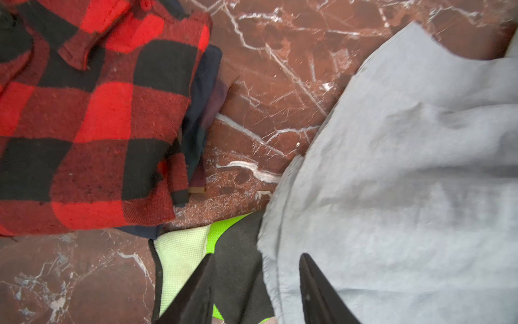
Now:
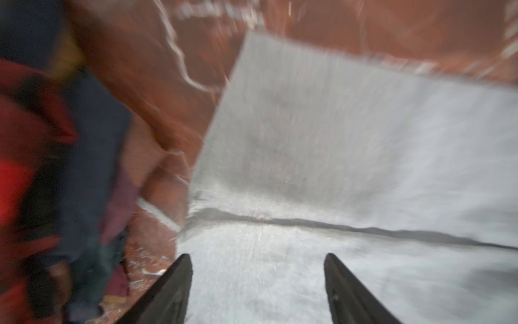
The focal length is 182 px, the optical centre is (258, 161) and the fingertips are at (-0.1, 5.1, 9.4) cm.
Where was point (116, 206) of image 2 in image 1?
[214, 99]
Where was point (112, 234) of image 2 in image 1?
[207, 123]
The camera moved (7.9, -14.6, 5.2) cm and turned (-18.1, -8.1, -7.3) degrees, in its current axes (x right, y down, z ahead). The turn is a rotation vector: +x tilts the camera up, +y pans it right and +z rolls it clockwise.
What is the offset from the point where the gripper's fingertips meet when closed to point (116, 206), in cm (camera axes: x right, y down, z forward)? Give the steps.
Match in image 1: (214, 99)
Lens distortion: small
With the camera's turn undone = (214, 99) rotated by (18.1, 8.1, 7.3) degrees = (249, 22)
Disparity in y = 22 − 206 = -184 px
Pixels from centre = 22 − 161 = -139 px
Depth = (focal length × move down − pixels from centre × move ahead) / disparity = (182 × (-14.6) − (-139) × 5.2) / (-184) = (-2657.2 − (-722.8)) / (-184) = -1934.4 / (-184) = 10.5 cm
Right of the camera ≈ -8.2 cm
Down from the camera ≈ 2.4 cm
Offset = (right, down, depth) − fingertips = (-8.2, 2.4, 10.5) − (-0.1, 5.1, 9.4) = (-8.1, -2.7, 1.1) cm
Between the fingers? no
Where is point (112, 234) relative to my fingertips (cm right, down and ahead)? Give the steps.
Match in image 1: (207, 123)
Lens distortion: small
With the camera's turn undone = (207, 123) rotated by (18.1, 8.1, 7.3) degrees = (239, 53)
Disparity in y = 53 − 234 = -181 px
Pixels from centre = 53 − 161 = -108 px
Depth = (focal length × move down − pixels from centre × move ahead) / disparity = (182 × (-14.6) − (-108) × 5.2) / (-181) = (-2657.2 − (-561.6)) / (-181) = -2095.6 / (-181) = 11.6 cm
Right of the camera ≈ -9.3 cm
Down from the camera ≈ 4.4 cm
Offset = (right, down, depth) − fingertips = (-9.3, 4.4, 11.6) − (-0.1, 5.1, 9.4) = (-9.2, -0.7, 2.2) cm
Between the fingers? no
